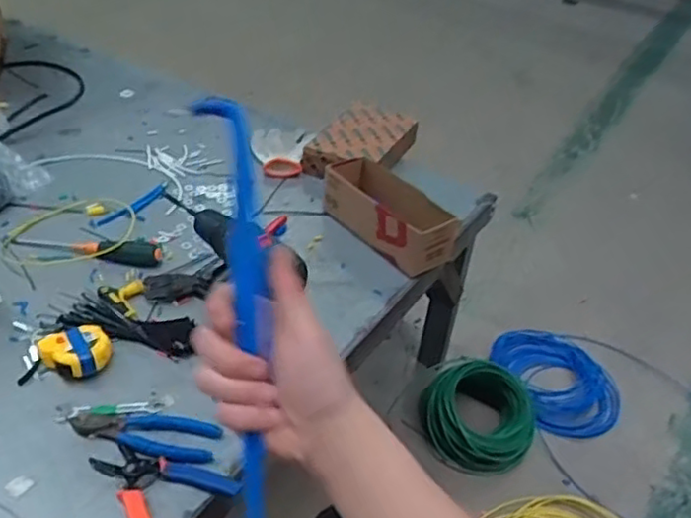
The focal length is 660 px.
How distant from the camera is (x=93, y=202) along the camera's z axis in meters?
1.133

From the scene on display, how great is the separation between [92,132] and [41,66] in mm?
415

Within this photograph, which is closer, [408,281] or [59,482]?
[59,482]

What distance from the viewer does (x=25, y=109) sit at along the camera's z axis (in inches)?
52.83

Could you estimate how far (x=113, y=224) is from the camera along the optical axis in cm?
109.6

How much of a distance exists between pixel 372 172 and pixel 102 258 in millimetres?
477

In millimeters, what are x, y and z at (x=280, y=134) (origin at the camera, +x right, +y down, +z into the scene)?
(-129, -248, 1321)

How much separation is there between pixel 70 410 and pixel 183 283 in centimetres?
24.6

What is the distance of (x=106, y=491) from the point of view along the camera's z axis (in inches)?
26.89

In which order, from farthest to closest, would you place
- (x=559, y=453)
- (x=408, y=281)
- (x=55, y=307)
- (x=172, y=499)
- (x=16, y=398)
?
(x=559, y=453) → (x=408, y=281) → (x=55, y=307) → (x=16, y=398) → (x=172, y=499)

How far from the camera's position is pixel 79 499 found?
0.678m

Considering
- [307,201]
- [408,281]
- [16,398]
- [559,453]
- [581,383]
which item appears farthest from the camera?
[581,383]

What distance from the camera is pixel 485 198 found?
1271mm

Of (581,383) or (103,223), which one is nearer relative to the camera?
(103,223)

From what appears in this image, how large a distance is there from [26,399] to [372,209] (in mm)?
548

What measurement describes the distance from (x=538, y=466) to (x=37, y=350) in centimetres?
100.1

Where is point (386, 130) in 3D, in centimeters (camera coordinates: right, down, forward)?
(8.2, -25.6, 132.3)

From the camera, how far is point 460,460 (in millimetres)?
1292

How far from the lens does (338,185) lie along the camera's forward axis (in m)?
1.090

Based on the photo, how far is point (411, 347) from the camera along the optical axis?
1.631m

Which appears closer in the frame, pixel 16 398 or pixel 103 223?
pixel 16 398

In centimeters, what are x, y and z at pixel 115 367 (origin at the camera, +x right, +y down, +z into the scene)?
(-28.8, 13.5, 82.5)

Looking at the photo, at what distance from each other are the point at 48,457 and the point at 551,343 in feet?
4.024
